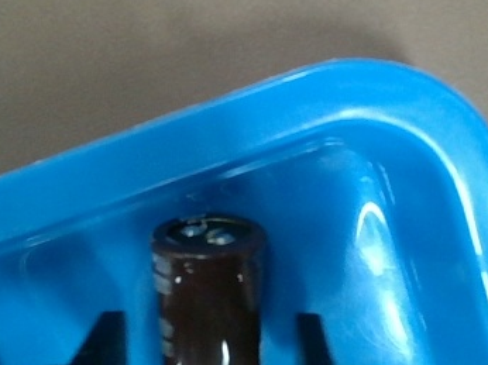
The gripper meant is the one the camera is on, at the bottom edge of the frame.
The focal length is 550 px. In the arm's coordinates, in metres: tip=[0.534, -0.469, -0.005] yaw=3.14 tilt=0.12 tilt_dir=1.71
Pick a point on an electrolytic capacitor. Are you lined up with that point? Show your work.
Electrolytic capacitor: pixel (208, 341)
Spot straight below the gripper: (208, 363)
Error right in the picture ≈ 0.002 m
Error up in the picture ≈ 0.026 m
Picture right, in the arm's axes = (cos(yaw), sin(yaw)) = (cos(3.14), sin(3.14)) = (-1.000, 0.002)
Picture up, in the arm's axes = (-sin(yaw), cos(yaw)) = (-0.002, -1.000)
Move = error right × picture right + error up × picture up = 0.002 × (-1.000, 0.002) + 0.026 × (-0.002, -1.000) = (-0.002, -0.026) m
New position = tip + move = (0.534, -0.469) + (-0.002, -0.026) = (0.532, -0.495) m
Distance to move = √((-0.002)² + (-0.026)²) = 0.026 m
Lined up (within 0.02 m)? 0.026 ≥ 0.02, so no
